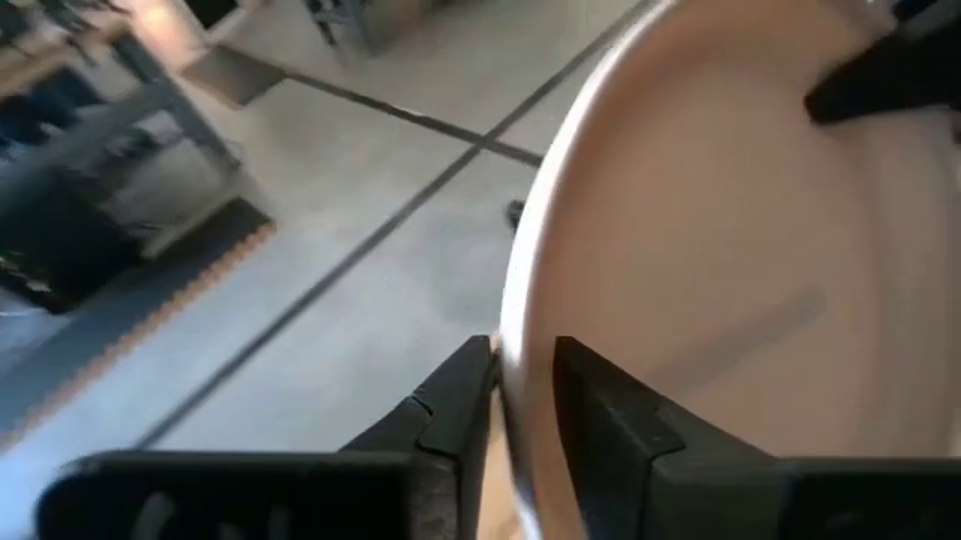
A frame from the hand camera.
sideways and up-down TCP shift to the beige plate at x=736, y=234: Right: 0.065 m; up: 0.017 m.
camera range to the beige plate at x=736, y=234: 0.143 m.
